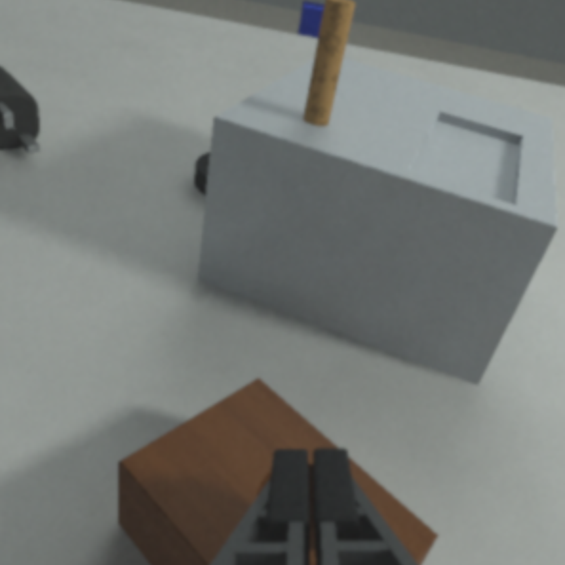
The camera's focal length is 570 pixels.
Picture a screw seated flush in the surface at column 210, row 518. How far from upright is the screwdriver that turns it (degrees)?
0

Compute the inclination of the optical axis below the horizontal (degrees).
36

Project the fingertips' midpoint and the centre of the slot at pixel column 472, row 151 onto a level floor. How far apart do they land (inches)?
6

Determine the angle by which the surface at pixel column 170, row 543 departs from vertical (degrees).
0

